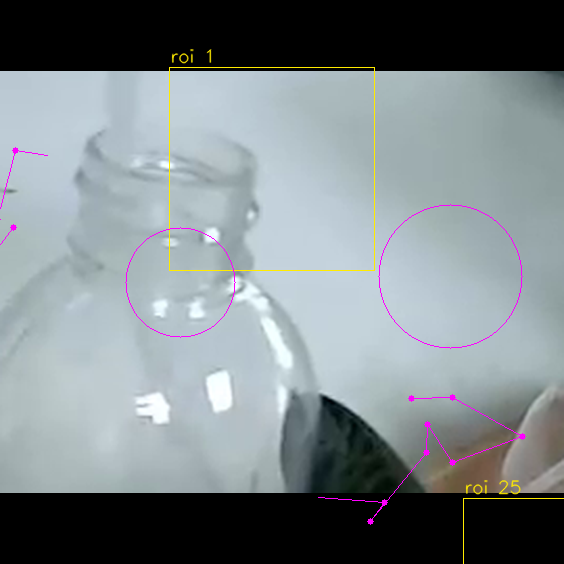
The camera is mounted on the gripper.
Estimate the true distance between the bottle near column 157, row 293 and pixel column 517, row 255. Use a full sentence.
The straight-line distance between the bottle near column 157, row 293 and pixel column 517, row 255 is 31.3 cm.

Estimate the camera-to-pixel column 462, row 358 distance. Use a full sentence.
Relative to the camera, pixel column 462, row 358 sits at a depth of 35.5 cm.

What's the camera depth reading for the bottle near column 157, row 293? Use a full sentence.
The estimated depth of the bottle near column 157, row 293 from the camera is 12.6 cm.

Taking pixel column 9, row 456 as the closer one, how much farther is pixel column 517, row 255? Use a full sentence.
The camera's distance to pixel column 517, row 255 is greater than its distance to pixel column 9, row 456 by 29.3 cm.

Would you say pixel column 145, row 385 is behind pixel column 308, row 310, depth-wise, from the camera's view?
Nope.

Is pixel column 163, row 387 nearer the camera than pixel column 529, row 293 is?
Yep.

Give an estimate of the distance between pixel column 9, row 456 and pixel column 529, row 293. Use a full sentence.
Taking depth into account, pixel column 9, row 456 and pixel column 529, row 293 are 30.4 cm apart.

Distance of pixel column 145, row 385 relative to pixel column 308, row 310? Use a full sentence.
Going straight from pixel column 308, row 310 to pixel column 145, row 385 covers 23.6 cm.

